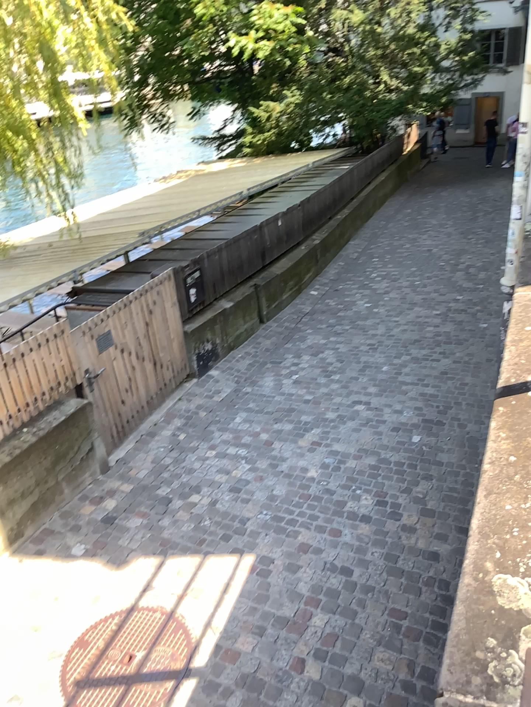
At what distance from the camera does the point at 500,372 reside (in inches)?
92.7

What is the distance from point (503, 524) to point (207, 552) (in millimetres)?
2627

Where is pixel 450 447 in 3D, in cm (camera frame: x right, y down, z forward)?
(147, 77, 470)

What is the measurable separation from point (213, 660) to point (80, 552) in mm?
1344

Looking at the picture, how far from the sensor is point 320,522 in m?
4.09

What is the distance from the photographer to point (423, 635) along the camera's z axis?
3.15 metres

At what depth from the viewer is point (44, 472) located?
4.23 meters

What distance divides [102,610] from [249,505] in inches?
49.1

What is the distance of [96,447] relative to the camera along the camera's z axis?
15.8ft

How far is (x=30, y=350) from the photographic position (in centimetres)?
412

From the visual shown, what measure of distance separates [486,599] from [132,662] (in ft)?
7.69

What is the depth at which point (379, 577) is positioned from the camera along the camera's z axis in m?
3.56

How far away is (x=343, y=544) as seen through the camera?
386cm

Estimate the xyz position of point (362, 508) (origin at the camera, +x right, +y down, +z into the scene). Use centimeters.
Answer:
(68, 111, 417)

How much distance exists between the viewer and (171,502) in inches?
174

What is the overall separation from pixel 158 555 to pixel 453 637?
285 centimetres

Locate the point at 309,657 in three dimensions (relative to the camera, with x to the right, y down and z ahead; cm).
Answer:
(23, 161, 310)
